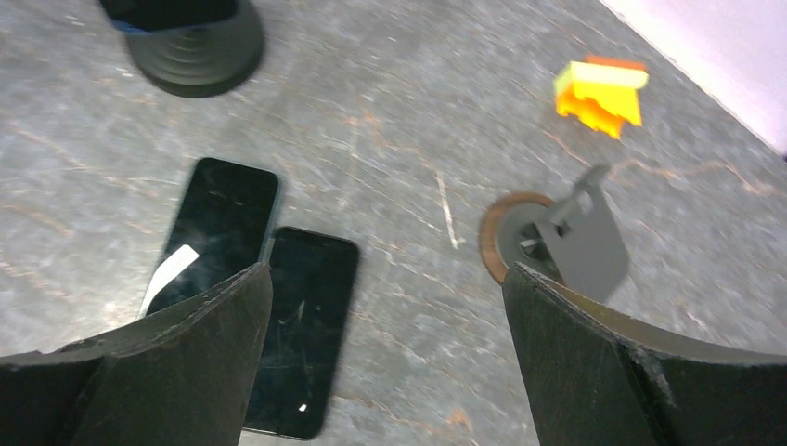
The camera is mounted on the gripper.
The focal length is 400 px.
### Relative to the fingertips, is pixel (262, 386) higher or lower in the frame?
lower

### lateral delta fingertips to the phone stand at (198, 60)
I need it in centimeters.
15.7 cm to the left

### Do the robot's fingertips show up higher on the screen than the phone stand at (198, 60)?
no

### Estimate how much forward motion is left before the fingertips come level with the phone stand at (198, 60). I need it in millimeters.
228 mm

